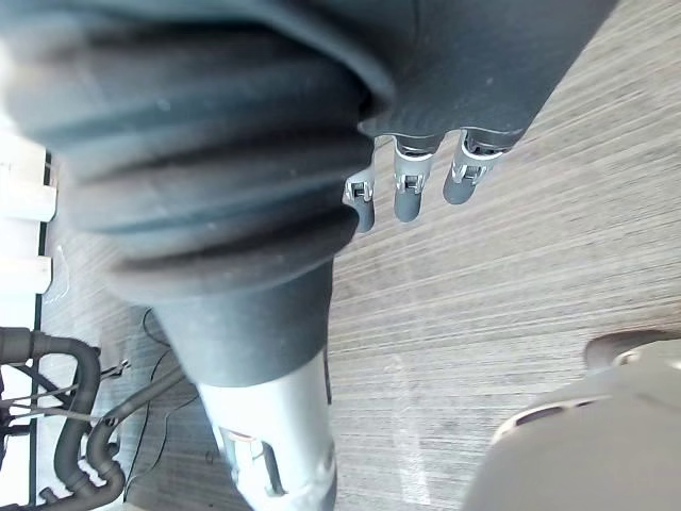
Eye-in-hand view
### Compared with pixel (314,490), is pixel (544,444) closer to the camera?
Options: No | Yes
No

### Depth of pixel (519,28) from the viewer?
Options: 0.315 meters | 0.147 meters | 0.032 meters | 0.069 meters
0.069 meters

### Depth of pixel (409,448) from the viewer?
Options: 1.060 meters | 0.636 meters | 1.768 meters | 0.381 meters
0.636 meters

### Does the camera see pixel (588,51) at a greater distance than pixel (402,460)?
Options: Yes | No
No

### the depth at pixel (512,311)?
Options: 0.154 meters | 0.542 meters | 0.289 meters | 1.016 meters
0.542 meters

### How far from pixel (544,444) is pixel (588,51)?
Options: 2.234 meters | 0.631 meters | 1.187 meters | 4.203 meters
0.631 meters

